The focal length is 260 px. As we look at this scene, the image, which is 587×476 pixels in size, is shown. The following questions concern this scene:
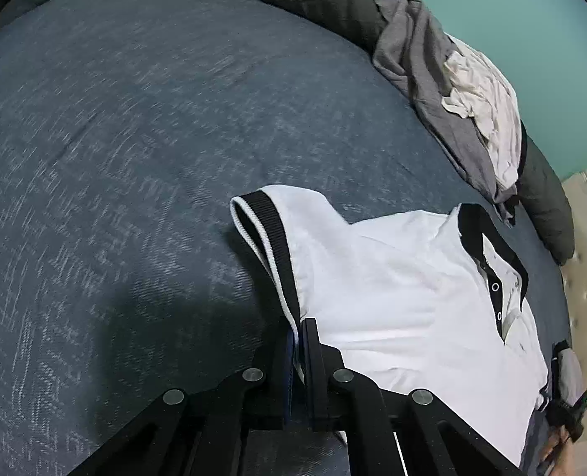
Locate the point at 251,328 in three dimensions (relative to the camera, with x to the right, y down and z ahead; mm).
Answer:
(-22, 46, 126)

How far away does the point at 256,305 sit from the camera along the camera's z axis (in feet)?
0.435

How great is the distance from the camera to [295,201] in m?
0.144

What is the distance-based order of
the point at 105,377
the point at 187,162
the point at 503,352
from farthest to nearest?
the point at 503,352 > the point at 187,162 > the point at 105,377

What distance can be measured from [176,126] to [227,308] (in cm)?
13.2

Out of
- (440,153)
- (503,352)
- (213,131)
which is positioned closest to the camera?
(213,131)

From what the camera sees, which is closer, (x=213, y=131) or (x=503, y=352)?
(x=213, y=131)

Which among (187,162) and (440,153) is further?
(440,153)

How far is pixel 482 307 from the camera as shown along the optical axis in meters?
0.239

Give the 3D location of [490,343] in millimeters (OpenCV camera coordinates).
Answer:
(240, 124, 224)

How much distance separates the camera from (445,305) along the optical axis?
19.3cm

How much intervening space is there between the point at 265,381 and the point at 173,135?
0.162m

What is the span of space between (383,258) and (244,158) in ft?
0.395

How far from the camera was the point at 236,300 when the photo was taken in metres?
0.129

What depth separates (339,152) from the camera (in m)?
0.224

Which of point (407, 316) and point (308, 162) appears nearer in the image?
point (407, 316)

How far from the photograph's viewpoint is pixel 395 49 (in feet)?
1.283

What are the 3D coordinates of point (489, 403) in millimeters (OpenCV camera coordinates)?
(239, 196, 191)

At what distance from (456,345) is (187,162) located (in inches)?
10.35

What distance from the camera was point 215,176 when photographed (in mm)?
156

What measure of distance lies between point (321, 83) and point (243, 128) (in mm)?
159

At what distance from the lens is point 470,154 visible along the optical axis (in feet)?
1.327

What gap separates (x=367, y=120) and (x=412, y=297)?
21.8cm
